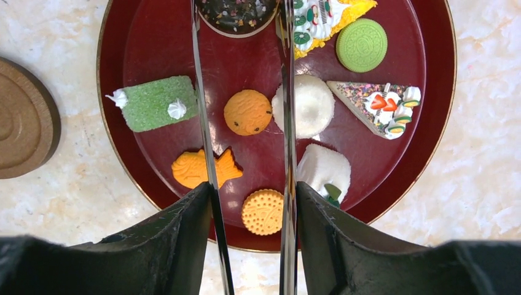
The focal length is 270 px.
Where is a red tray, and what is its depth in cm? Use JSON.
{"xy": [153, 55], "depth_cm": 22.9}
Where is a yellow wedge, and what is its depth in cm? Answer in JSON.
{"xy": [325, 18], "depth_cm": 19.5}
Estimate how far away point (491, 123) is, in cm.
27.1
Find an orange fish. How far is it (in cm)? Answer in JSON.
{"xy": [187, 169], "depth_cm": 24.1}
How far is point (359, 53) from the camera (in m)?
0.230
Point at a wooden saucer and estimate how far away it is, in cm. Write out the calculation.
Location: (24, 120)
Endpoints: (30, 72), (30, 171)
Size in pixels = 171 - 72 = 99 px
Actual size ≈ 8.9 cm
Distance from the camera = focal length × actual size / size in pixels = 270 × 8.9 / 99 = 24.3 cm
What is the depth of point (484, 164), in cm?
28.3
